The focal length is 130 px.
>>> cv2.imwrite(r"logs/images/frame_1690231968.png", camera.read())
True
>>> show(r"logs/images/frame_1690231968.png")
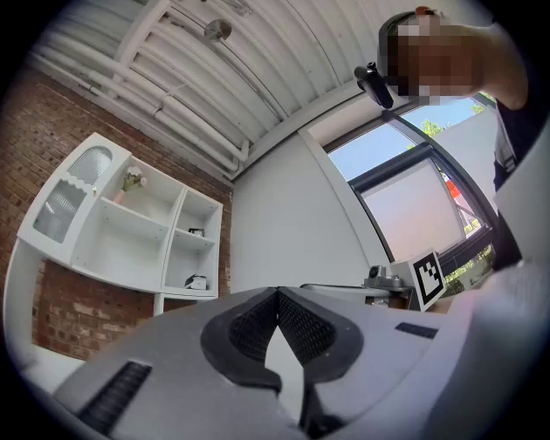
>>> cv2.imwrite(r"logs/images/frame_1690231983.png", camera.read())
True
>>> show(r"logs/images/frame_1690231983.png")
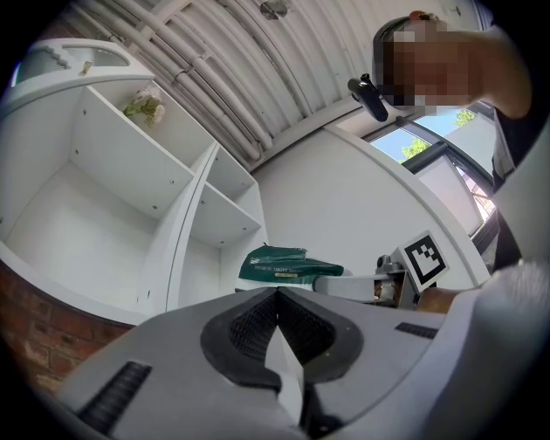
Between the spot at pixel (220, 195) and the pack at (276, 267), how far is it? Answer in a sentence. The estimated distance from the spot at pixel (220, 195) to the pack at (276, 267) is 10.9 inches.
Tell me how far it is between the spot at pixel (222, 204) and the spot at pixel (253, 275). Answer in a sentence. The spot at pixel (253, 275) lies at a distance from the spot at pixel (222, 204) of about 10.7 inches.
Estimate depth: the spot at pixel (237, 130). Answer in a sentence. The spot at pixel (237, 130) sits 41.5 inches from the camera.
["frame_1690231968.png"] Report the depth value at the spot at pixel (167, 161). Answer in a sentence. Judging by eye, the spot at pixel (167, 161) is 42.8 inches from the camera.
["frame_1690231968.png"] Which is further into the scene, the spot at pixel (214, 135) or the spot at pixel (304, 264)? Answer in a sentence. Of the spot at pixel (214, 135) and the spot at pixel (304, 264), the camera is farther from the spot at pixel (214, 135).
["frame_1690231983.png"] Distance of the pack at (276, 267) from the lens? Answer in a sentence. The depth of the pack at (276, 267) is 7.9 inches.
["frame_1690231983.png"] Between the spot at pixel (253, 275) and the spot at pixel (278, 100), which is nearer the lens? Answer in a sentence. Of the spot at pixel (278, 100) and the spot at pixel (253, 275), the shallower in depth is the spot at pixel (253, 275).
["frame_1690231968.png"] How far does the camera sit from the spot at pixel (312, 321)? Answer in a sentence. The spot at pixel (312, 321) sits 2.5 inches from the camera.
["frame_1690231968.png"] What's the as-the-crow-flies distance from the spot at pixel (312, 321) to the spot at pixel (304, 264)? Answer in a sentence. The estimated distance from the spot at pixel (304, 264) to the spot at pixel (312, 321) is 31.1 inches.
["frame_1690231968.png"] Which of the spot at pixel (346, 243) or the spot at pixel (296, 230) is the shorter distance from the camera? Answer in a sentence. Of the spot at pixel (346, 243) and the spot at pixel (296, 230), the one in front from the camera's view is the spot at pixel (346, 243).
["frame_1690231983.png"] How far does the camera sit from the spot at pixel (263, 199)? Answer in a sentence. The range from the camera to the spot at pixel (263, 199) is 49.5 inches.
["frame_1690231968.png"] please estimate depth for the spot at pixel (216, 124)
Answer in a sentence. The z-distance from the camera to the spot at pixel (216, 124) is 53.9 inches.
